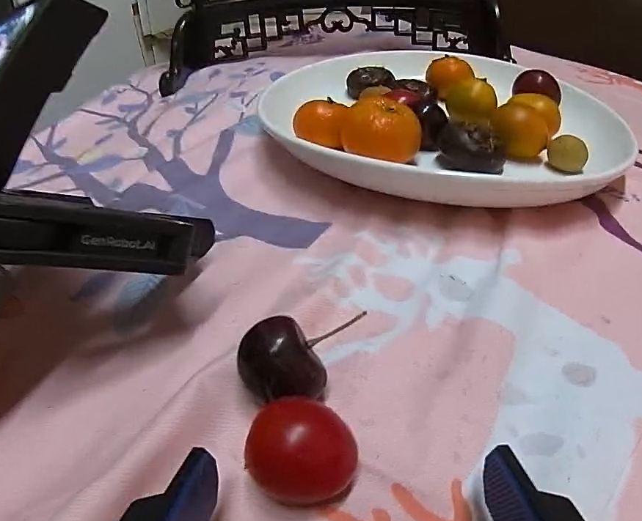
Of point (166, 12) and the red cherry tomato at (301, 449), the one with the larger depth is point (166, 12).
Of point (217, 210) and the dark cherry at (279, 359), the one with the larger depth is point (217, 210).
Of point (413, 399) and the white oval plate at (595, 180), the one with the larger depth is the white oval plate at (595, 180).
